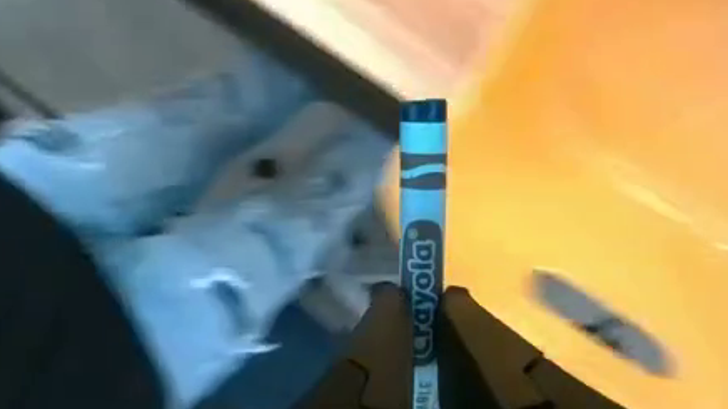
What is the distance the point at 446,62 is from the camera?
0.667 ft

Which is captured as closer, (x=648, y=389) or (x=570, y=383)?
(x=570, y=383)

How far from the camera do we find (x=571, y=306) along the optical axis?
16.6 cm

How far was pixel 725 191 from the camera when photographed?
0.561ft

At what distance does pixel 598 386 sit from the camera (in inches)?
6.15

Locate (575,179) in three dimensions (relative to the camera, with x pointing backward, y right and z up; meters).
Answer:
(-0.186, 0.074, 0.009)

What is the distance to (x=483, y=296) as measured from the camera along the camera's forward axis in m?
0.163

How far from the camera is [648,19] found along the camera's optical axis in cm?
15.9

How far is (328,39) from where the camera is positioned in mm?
225

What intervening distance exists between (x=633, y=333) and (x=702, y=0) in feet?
0.326

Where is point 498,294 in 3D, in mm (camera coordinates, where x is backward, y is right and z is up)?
(-165, 42, -28)

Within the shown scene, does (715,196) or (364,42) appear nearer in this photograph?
(715,196)

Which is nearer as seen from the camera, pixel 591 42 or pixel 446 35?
pixel 591 42

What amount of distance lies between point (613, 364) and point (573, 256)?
36 millimetres

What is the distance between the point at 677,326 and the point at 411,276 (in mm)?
113

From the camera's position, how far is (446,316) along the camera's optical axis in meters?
0.089

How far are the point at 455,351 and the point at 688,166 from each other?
0.445 feet

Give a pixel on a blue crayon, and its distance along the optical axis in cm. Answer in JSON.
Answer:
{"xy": [421, 252], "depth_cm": 9.8}
